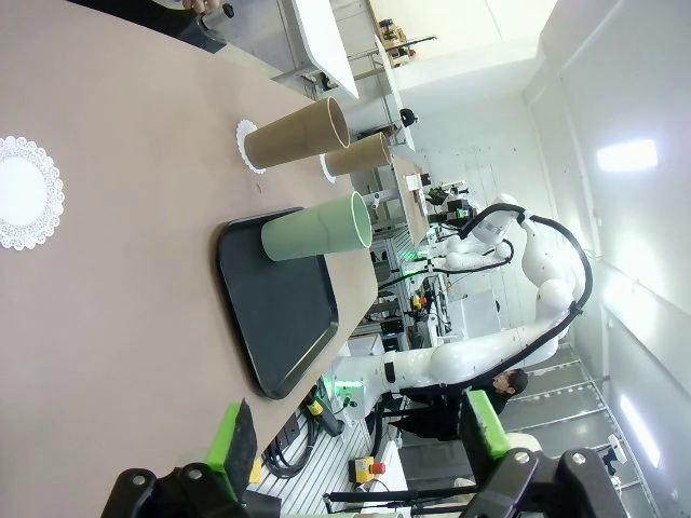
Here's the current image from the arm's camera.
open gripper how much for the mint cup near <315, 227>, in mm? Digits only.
70
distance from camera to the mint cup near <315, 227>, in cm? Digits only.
56.1
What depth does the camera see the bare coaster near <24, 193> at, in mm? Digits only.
244
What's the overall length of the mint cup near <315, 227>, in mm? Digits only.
171
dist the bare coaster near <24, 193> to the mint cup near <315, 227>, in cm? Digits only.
38.9
